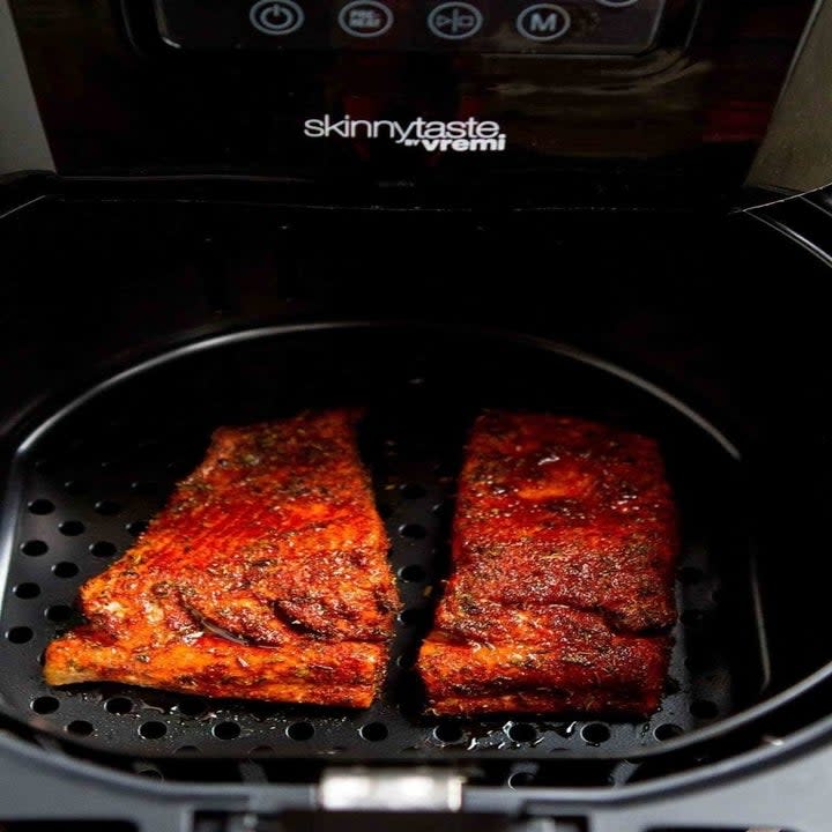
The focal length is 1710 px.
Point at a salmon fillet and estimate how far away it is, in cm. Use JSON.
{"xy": [249, 577], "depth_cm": 49.3}
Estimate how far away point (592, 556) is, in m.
0.50
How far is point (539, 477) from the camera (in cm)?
52.8
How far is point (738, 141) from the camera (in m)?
0.43
